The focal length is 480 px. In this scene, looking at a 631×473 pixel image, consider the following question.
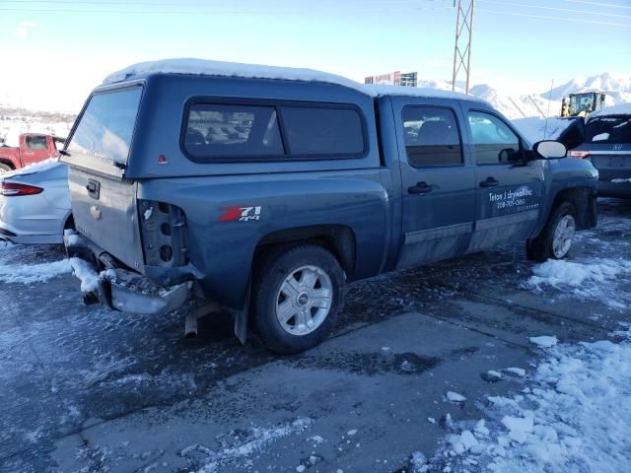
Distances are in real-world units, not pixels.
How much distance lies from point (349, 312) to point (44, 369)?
8.19ft

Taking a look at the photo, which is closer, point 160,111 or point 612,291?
point 160,111

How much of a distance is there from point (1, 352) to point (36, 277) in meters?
2.05

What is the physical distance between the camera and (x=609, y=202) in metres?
11.4

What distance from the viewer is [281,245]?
350cm

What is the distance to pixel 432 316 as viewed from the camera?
4.39 m

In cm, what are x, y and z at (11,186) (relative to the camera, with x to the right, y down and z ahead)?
(-376, -62, 591)

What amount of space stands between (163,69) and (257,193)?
38.3 inches

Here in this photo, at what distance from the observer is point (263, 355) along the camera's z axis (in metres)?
3.67

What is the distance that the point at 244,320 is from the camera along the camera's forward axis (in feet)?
11.1

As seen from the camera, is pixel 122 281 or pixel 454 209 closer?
pixel 122 281

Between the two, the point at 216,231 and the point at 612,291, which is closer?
the point at 216,231

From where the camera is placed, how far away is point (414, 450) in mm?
2557

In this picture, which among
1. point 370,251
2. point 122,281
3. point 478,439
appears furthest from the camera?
point 370,251

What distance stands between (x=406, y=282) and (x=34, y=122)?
6642cm

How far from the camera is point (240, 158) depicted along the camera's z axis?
318 centimetres

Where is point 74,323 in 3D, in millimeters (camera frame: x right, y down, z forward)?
(-2123, 768, 4215)

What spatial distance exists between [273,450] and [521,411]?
148 cm

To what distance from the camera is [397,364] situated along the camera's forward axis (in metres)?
3.52

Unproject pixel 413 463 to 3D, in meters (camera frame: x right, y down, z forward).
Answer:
(0.50, 1.17, 2.46)

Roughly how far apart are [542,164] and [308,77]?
128 inches

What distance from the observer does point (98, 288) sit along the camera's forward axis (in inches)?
129

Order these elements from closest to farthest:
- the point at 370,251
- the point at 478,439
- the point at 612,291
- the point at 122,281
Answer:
the point at 478,439 → the point at 122,281 → the point at 370,251 → the point at 612,291
